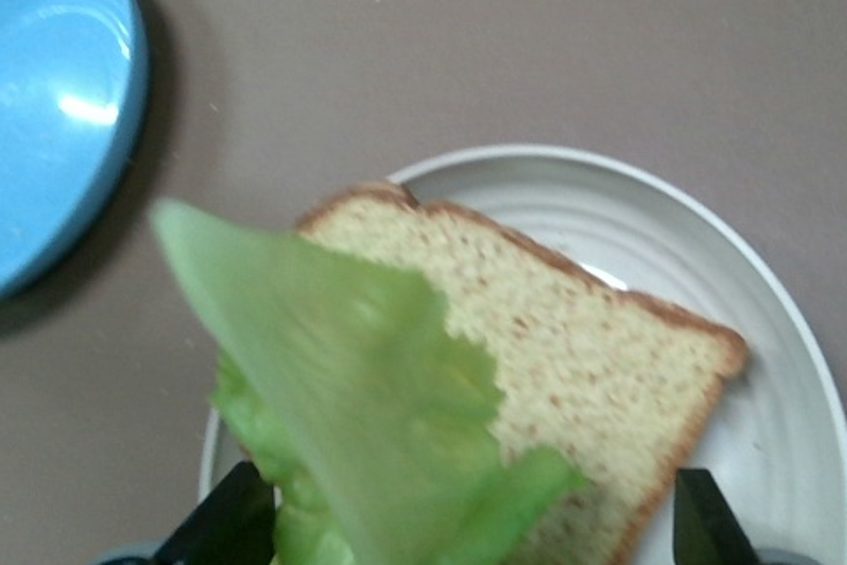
With respect to the fingers, the bread slice is located on the right.
With respect to the fingers, the blue plate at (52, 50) is located on the left.
With respect to the fingers, the lettuce is located on the left.
From the wrist cam's viewpoint, getting the tool on the lettuce means going up.
Ignoring sideways offset, the bread slice is ahead of the fingertips along the tool axis by 3.0 centimeters.
Counting only the direction the gripper points, the blue plate is ahead of the jaw tips by 20.1 centimeters.
